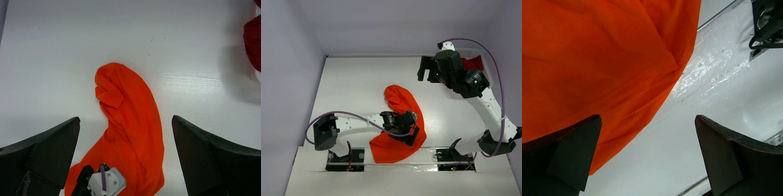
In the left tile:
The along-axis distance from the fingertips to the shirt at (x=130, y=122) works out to 17.5 centimeters.
